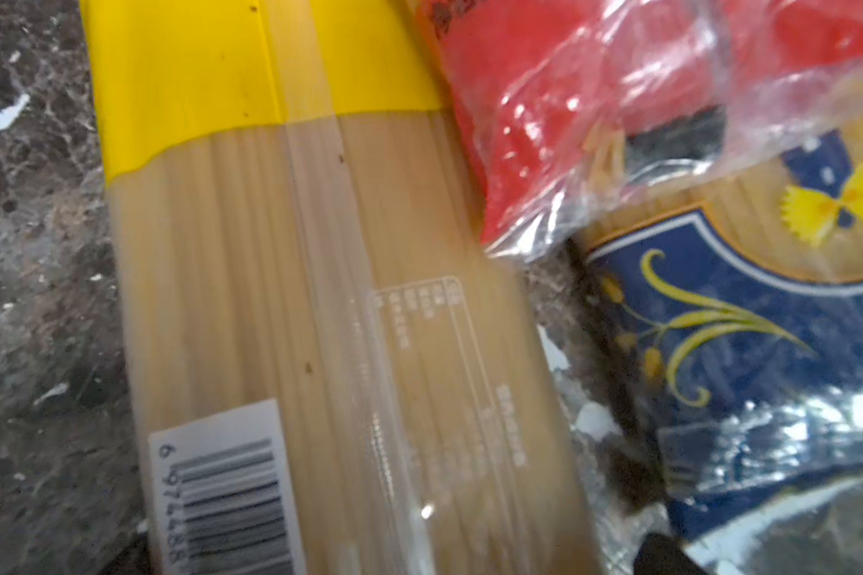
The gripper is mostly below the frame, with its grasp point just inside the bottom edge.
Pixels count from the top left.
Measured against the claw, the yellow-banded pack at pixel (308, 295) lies left.
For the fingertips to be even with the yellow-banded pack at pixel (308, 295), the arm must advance 19 mm.
